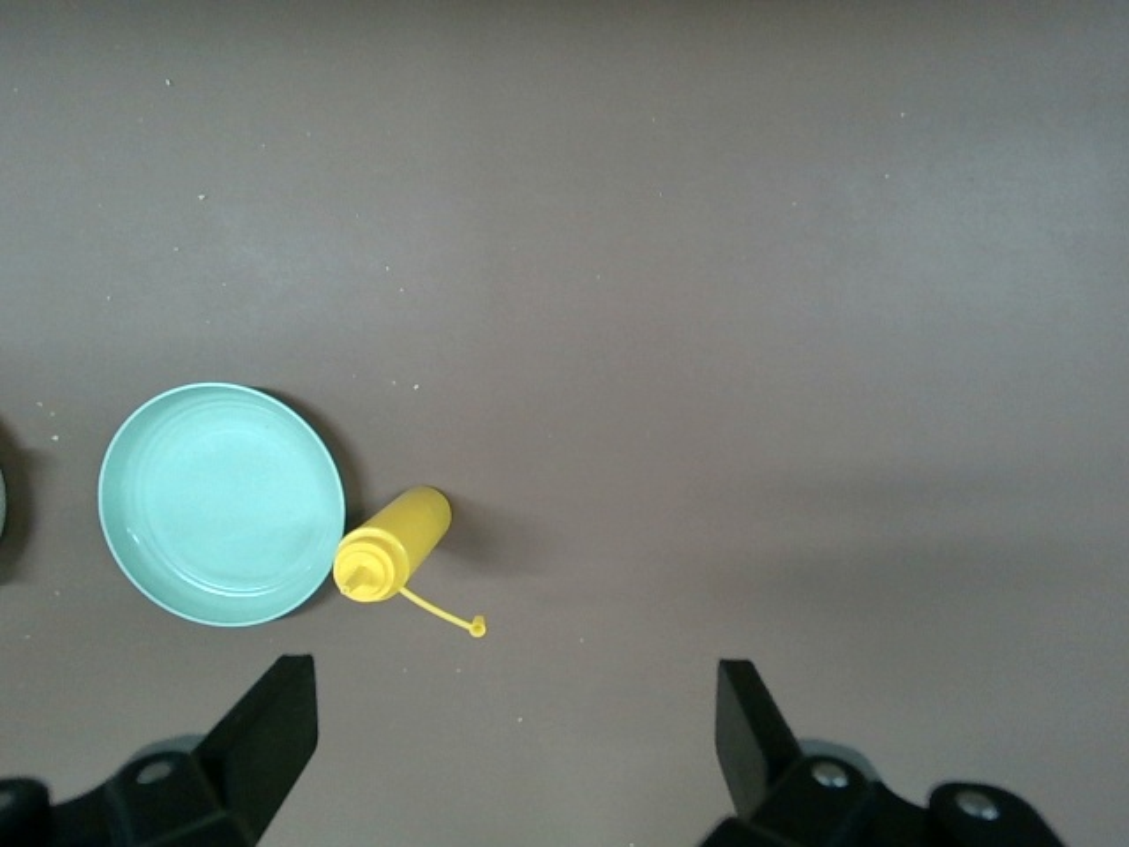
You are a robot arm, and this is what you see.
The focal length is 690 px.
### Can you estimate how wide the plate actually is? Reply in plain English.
In reality, the plate is 19.6cm wide.

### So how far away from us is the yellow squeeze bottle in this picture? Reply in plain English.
Measured from the camera, the yellow squeeze bottle is 41.3cm away.

